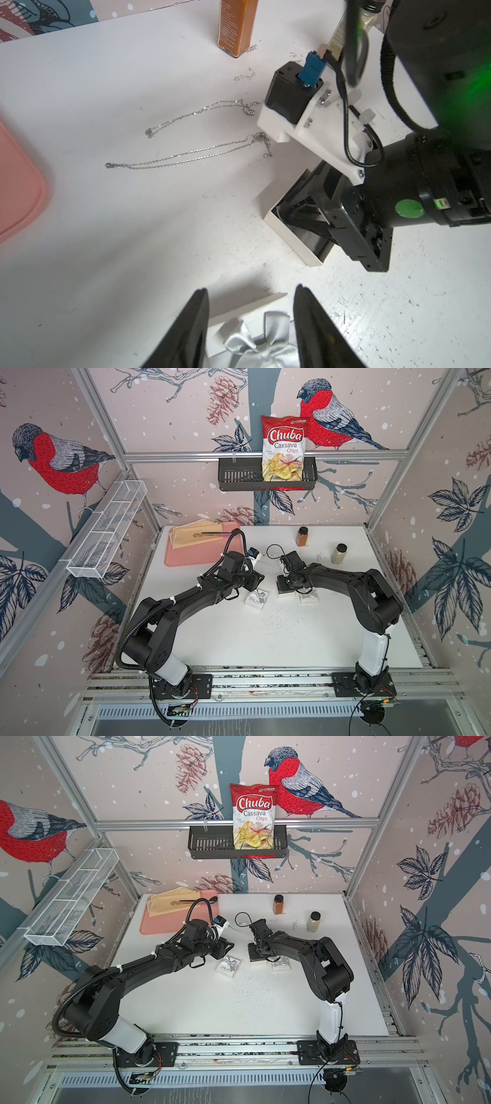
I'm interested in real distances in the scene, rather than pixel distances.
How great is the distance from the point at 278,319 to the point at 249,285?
0.05 metres

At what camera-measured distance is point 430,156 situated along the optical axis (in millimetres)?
117

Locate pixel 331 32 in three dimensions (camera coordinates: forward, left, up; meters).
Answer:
(0.425, -0.181, 0.300)

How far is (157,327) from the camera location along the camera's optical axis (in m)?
0.18

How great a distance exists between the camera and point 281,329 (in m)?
0.16

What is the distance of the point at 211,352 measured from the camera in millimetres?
154

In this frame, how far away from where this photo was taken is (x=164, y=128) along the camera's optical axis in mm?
262

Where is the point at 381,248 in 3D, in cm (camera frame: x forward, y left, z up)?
(14.6, -9.7, -4.3)

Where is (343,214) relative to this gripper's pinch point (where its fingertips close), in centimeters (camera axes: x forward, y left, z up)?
(3.5, -6.0, 3.0)

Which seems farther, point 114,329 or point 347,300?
point 347,300

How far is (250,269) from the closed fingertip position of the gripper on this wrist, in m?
0.12

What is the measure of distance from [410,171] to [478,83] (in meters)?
0.07

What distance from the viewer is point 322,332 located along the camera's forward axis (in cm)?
6.8

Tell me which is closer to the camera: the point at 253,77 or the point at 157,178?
the point at 157,178

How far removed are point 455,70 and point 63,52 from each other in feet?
1.32

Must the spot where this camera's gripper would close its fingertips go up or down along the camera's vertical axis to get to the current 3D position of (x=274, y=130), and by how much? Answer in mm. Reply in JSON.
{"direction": "up", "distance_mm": 88}

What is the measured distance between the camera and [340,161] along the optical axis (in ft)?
0.46

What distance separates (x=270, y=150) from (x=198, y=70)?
0.535 ft

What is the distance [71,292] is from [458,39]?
28.0 centimetres

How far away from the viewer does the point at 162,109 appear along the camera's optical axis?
273 millimetres

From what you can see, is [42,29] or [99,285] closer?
[99,285]

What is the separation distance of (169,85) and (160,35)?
3.99 inches

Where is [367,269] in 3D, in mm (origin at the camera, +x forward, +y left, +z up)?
(148, -88, -57)

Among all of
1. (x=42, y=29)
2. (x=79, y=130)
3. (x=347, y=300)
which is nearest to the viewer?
(x=347, y=300)

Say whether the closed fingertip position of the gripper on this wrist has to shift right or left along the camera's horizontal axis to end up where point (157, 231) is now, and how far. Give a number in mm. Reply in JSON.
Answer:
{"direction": "left", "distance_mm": 91}

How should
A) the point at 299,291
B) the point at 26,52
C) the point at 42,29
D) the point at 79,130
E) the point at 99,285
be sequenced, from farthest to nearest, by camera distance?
the point at 42,29 > the point at 26,52 > the point at 79,130 > the point at 99,285 > the point at 299,291

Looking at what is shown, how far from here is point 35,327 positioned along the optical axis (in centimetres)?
17.1
